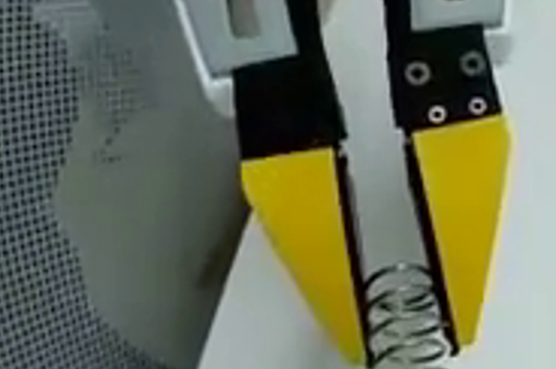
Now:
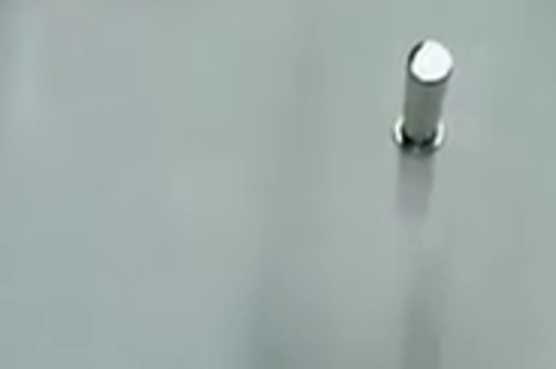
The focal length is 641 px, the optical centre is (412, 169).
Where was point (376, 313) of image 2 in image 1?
out of view
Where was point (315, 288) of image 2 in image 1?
out of view
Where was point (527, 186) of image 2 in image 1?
out of view
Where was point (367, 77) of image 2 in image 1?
out of view
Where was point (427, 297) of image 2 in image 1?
out of view
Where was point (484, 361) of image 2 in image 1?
out of view
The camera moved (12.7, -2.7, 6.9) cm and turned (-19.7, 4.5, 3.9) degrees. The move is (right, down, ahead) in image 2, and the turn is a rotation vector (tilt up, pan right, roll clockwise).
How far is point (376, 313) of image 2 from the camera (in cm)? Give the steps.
Same point in image 1: out of view, so can't triangulate
Depth by eye ≈ 20.0 cm
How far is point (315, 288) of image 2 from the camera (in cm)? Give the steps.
Same point in image 1: out of view, so can't triangulate
Depth by eye ≈ 20.1 cm
